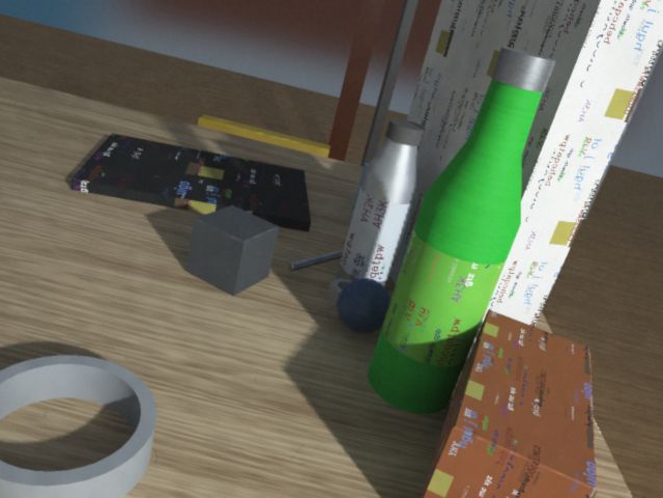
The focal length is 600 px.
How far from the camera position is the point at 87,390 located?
0.339 metres

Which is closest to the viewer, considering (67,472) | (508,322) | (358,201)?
(67,472)

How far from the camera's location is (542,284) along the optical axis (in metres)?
0.443

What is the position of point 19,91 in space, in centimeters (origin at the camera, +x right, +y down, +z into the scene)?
(-43.2, -21.7, 82.1)

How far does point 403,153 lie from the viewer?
1.590 feet

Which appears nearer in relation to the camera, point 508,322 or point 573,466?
point 573,466

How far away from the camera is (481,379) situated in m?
0.322

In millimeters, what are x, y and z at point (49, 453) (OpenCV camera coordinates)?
(-144, 104, 303)

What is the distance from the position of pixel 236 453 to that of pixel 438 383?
0.139 m

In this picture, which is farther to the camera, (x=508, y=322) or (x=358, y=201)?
(x=358, y=201)

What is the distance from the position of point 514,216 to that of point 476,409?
0.384 feet

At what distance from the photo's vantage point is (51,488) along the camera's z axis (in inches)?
10.23

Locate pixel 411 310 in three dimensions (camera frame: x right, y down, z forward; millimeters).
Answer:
(50, 39, 378)

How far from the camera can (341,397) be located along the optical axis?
39.8 cm

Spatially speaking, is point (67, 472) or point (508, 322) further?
point (508, 322)

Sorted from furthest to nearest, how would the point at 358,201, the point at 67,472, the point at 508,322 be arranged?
the point at 358,201
the point at 508,322
the point at 67,472

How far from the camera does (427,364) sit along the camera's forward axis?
1.264 ft

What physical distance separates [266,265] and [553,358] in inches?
9.53

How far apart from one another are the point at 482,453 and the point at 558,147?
0.207 m

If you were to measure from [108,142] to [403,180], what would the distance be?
38.3 centimetres

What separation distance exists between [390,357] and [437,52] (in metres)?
0.279

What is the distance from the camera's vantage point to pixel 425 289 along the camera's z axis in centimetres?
36.9

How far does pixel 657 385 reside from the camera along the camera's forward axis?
75.71 inches
